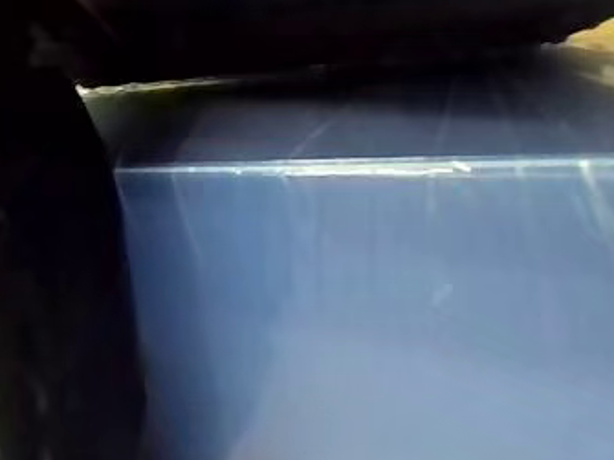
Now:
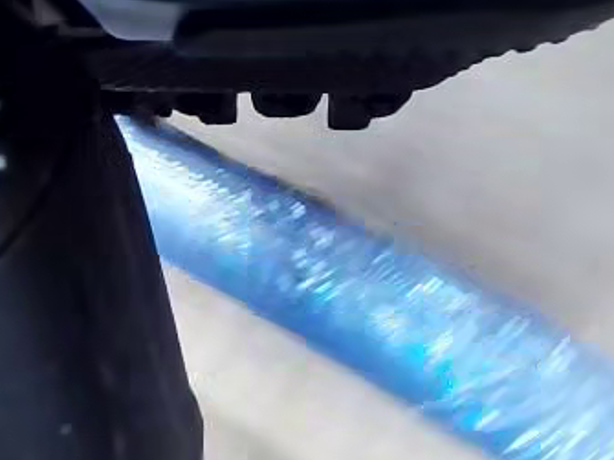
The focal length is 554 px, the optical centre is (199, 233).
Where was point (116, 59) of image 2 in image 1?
on the gripper
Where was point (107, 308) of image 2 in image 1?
on the gripper
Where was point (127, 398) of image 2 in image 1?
on the gripper
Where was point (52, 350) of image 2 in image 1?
on the gripper
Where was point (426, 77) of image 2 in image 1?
on the gripper
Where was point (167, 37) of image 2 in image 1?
on the gripper
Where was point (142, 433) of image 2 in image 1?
on the gripper
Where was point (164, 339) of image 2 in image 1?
on the gripper
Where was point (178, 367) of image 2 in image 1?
on the gripper
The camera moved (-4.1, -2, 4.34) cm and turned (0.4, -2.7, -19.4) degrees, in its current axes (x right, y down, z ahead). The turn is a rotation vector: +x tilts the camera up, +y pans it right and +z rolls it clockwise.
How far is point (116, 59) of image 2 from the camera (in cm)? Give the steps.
Same point in image 1: it moves with the camera, so can't triangulate
Depth by eye ≈ 6.5 cm
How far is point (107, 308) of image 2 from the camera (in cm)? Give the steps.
Same point in image 1: it moves with the camera, so can't triangulate
Depth by eye ≈ 5.9 cm
